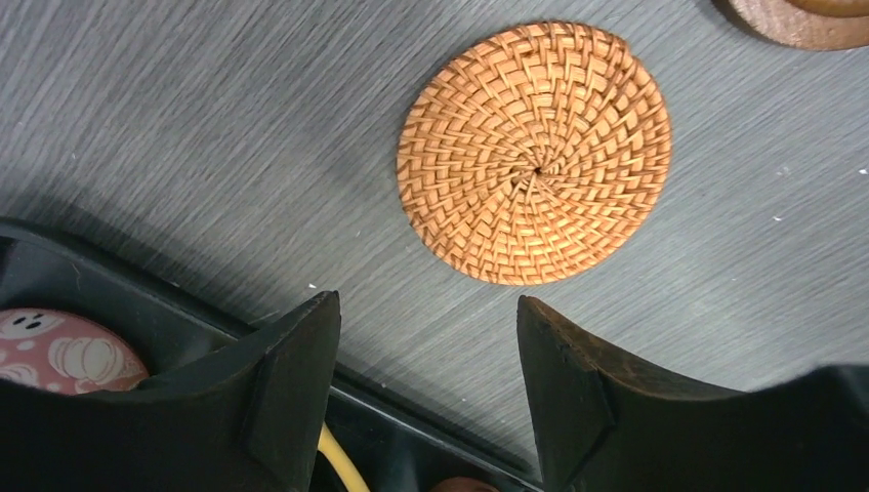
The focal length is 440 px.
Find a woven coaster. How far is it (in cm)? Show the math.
Pixel: (535, 140)
Edge pixels: (421, 237), (646, 72)
Size in pixels = √((646 − 421)² + (237 − 72)²) = 279 px
Actual size ≈ 10.5 cm
Depth = focal length × actual size ÷ size in pixels = 440 × 10.5 ÷ 279 = 16.6 cm
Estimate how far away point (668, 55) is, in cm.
15.9
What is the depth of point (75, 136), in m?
0.171
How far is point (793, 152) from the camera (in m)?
0.178
